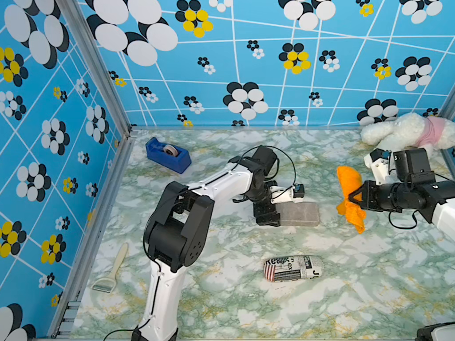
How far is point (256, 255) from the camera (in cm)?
91.9
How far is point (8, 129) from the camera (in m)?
0.715
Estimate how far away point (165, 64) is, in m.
1.067
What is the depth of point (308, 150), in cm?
116.3
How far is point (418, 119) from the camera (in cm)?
109.4
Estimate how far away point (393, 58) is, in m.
1.048
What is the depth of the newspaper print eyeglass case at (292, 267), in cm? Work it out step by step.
Endpoints: (263, 270), (322, 264)
True span ≈ 15.5 cm
Span in pixels = √((322 - 263)² + (270 - 264)²) = 59 px
Focal length ≈ 330 px
Distance from the camera = focal length · true span / span in pixels = 330 · 15.5 / 59 = 86.7 cm
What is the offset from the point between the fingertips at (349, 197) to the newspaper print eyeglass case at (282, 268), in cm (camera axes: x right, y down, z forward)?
-17.2, 18.8, 1.8
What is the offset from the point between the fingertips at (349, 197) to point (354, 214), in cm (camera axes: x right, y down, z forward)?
0.5, 4.0, -2.1
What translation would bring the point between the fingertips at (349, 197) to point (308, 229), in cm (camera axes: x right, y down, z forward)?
-8.7, 11.1, 12.5
